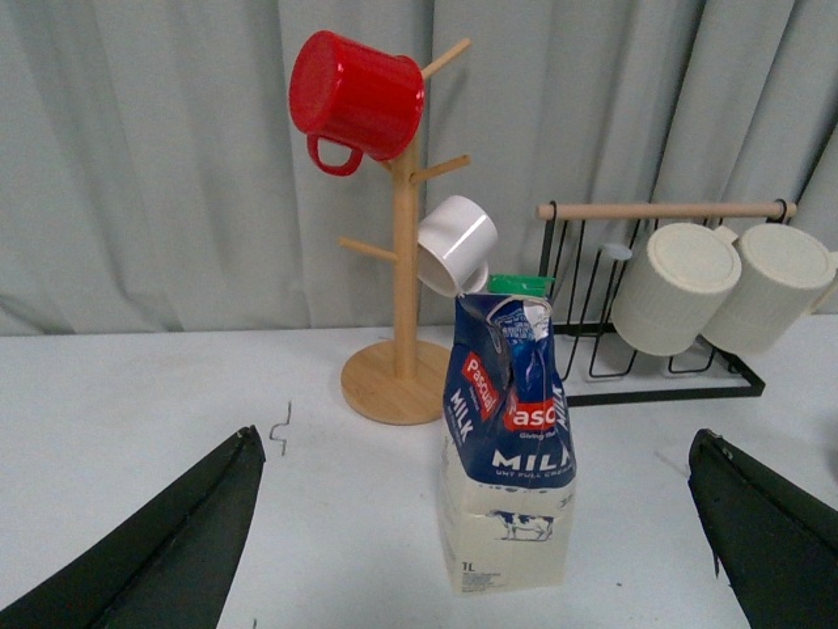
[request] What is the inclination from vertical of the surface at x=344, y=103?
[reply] about 7 degrees
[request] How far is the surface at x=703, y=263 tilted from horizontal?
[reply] about 24 degrees
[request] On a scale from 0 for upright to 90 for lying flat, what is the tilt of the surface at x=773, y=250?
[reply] about 67 degrees
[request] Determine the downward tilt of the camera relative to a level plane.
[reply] about 31 degrees
